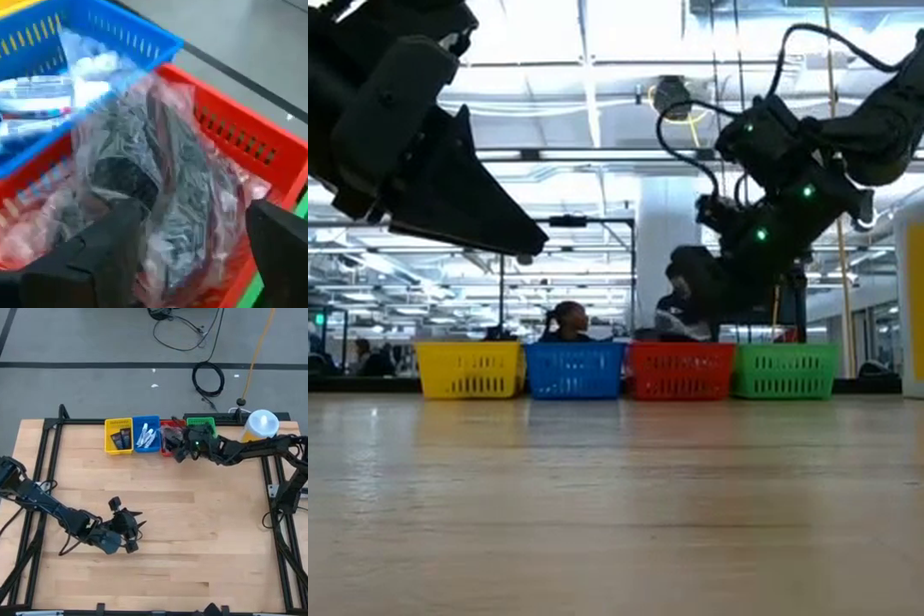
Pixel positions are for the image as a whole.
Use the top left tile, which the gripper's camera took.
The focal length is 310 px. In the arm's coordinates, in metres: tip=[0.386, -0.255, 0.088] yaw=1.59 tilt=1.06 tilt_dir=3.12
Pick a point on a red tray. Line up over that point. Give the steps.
Red tray: at (255, 147)
Spot straight below the gripper: (183, 243)
Error right in the image ~ 0.046 m
Error up in the image ~ 0.064 m
Image right, in the arm's axes = (cos(yaw), sin(yaw)) = (cos(1.59), sin(1.59)) = (-0.019, 1.000)
Image up, in the arm's axes = (-sin(yaw), cos(yaw)) = (-1.000, -0.019)
Move = error right * image right + error up * image up = 0.046 * (-0.019, 1.000) + 0.064 * (-1.000, -0.019) = (-0.065, 0.045) m
Target = tip + move = (0.386, -0.255) + (-0.065, 0.045) = (0.321, -0.210) m
Distance to move = sqrt((-0.065)**2 + 0.045**2) = 0.079 m
Lined up before the move (within 0.02 m)? 0.079 >= 0.02, so no
